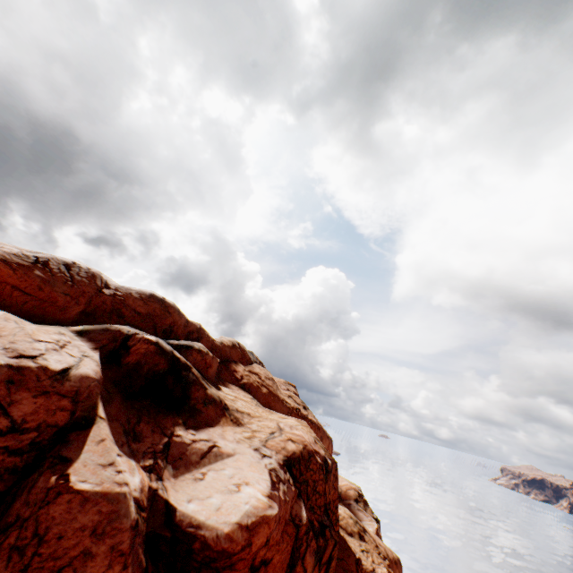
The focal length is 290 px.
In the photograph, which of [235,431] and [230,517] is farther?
[235,431]

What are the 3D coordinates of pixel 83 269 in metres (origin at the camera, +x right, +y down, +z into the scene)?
(-16.68, -1.44, 23.56)

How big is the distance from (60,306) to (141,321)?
566cm

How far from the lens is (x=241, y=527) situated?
12055 millimetres

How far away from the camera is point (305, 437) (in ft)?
71.9

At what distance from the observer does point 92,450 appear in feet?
39.6

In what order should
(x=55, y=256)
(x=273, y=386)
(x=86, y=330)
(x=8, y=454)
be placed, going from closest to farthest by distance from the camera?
(x=8, y=454), (x=86, y=330), (x=55, y=256), (x=273, y=386)

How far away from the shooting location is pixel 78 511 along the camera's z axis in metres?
10.1

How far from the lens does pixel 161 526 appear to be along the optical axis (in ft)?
39.6

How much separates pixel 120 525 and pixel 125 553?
0.86m

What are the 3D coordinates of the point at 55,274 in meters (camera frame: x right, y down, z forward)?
(-16.85, -0.88, 20.86)

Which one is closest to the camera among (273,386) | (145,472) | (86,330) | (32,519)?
(32,519)

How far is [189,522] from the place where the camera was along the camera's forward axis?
12.2 m

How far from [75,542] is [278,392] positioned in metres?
27.8

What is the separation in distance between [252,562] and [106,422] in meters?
9.09

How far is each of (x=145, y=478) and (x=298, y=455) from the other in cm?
989

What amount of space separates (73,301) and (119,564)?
690 inches

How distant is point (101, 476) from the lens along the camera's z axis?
11195 mm

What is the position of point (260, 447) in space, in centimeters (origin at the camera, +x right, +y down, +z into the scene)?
(-172, 1046, 1866)

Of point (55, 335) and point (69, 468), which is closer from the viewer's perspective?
point (69, 468)

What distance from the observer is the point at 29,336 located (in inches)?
572

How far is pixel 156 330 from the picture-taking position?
25.1 m

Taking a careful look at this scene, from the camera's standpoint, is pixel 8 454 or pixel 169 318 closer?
pixel 8 454
